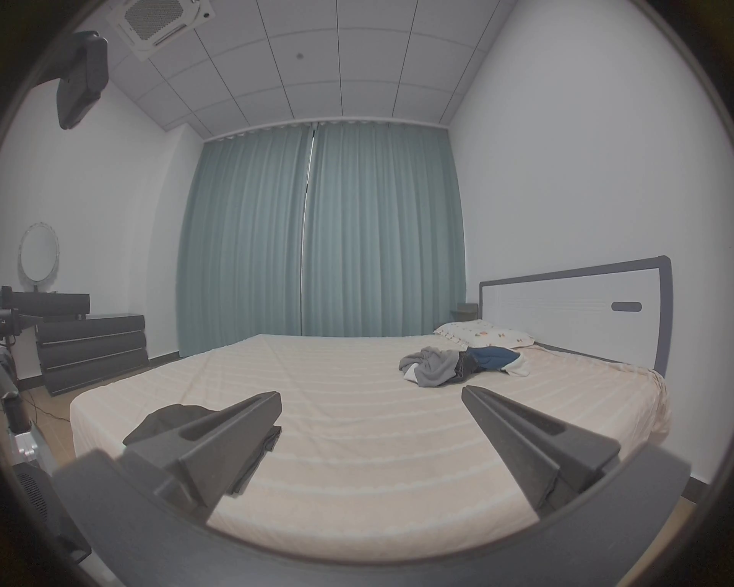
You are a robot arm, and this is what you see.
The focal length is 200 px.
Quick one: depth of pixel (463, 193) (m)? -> 1.9
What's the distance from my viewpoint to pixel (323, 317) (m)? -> 1.9
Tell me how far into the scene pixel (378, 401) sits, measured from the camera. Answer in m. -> 0.6
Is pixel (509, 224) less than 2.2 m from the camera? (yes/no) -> yes
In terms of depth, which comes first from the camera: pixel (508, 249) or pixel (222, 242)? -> pixel (508, 249)
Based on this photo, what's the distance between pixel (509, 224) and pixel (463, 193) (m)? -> 0.9
